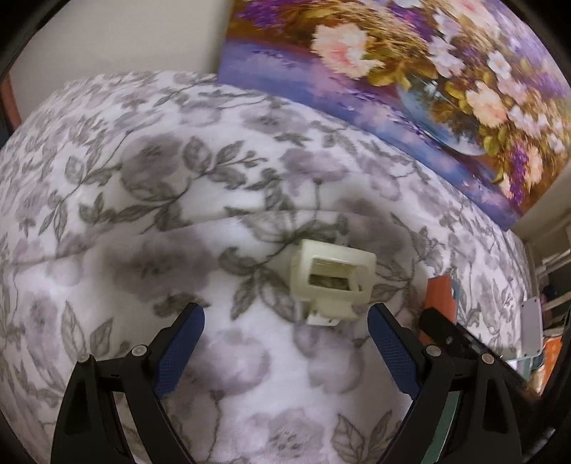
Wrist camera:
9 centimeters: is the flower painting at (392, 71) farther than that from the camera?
yep
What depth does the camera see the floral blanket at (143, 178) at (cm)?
15.2 centimeters
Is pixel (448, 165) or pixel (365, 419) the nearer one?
pixel (365, 419)
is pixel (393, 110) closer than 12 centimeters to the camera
nope
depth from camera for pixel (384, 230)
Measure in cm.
17.2 centimeters
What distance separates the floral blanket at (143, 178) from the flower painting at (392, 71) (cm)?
29.0 centimeters
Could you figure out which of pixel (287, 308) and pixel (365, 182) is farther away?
pixel (365, 182)
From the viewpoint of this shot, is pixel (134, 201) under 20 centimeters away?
yep
